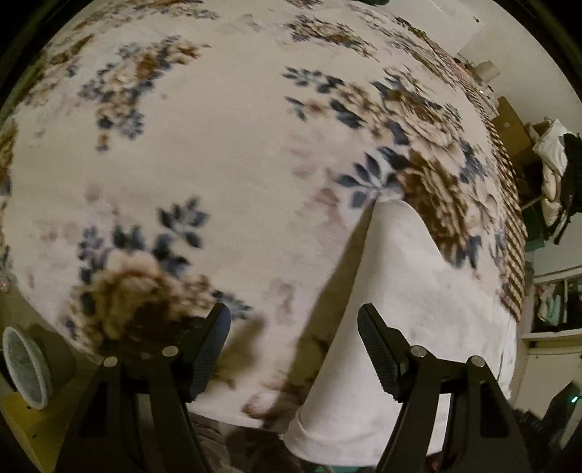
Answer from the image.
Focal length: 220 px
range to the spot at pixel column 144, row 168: 16.4 centimeters.
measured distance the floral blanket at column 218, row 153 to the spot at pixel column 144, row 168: 7.5 centimeters.
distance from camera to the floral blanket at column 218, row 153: 18.5 centimeters.
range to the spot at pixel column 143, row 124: 16.9 centimeters.
